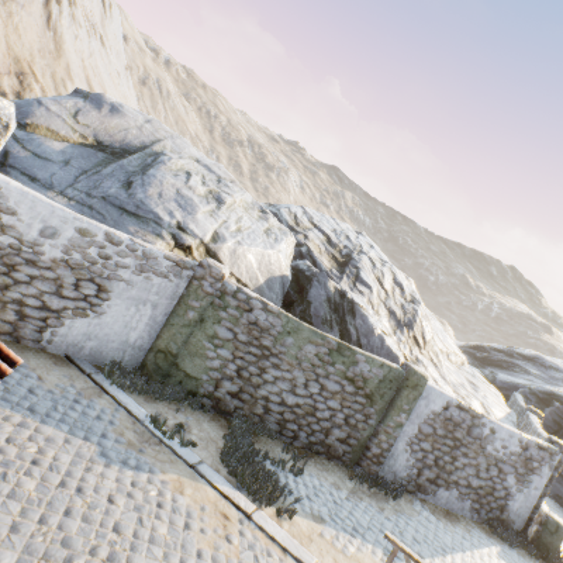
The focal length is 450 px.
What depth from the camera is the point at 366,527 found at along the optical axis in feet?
34.8

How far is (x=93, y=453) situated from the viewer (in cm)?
858

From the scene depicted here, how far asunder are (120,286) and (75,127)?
21.5 feet

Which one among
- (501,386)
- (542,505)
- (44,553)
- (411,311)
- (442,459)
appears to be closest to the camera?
(44,553)

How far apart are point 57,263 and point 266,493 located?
6423 mm

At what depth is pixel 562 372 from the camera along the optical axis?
29.4 metres

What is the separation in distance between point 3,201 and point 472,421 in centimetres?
1296

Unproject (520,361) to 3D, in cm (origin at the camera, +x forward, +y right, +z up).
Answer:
(3138, 1740, -570)

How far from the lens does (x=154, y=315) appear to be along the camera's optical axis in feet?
37.4

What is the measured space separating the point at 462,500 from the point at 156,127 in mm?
16346

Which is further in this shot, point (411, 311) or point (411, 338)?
point (411, 311)

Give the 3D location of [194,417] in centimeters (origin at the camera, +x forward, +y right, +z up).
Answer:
(1139, -189, -307)

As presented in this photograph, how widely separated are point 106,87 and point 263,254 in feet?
107

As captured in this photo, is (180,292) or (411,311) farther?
(411,311)

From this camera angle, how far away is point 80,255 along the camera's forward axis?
1042 cm

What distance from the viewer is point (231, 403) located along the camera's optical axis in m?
12.1

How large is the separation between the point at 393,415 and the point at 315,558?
475 centimetres

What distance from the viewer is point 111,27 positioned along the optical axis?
218 ft

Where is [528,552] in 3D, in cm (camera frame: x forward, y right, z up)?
(1352, 742, -797)

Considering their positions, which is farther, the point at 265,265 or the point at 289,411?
the point at 265,265

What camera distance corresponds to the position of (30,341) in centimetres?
1068

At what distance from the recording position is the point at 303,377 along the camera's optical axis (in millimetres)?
12215

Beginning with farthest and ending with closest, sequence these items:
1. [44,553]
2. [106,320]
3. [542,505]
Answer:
[542,505] → [106,320] → [44,553]
